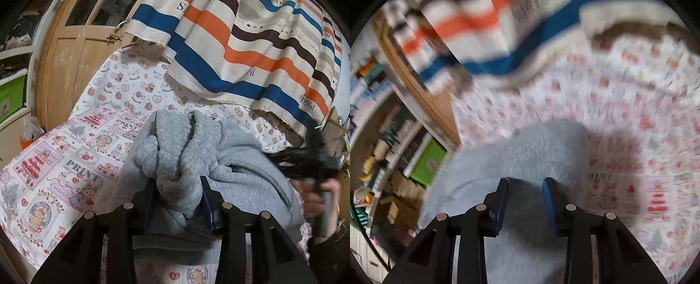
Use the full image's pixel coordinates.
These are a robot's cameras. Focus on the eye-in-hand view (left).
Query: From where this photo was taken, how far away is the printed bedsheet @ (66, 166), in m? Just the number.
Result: 0.133
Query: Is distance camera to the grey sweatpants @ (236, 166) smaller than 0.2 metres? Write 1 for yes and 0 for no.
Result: 1
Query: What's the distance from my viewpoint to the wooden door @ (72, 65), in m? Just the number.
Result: 0.547
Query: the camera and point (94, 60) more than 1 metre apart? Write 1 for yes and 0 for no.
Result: 0
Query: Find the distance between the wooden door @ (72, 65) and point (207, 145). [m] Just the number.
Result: 0.932
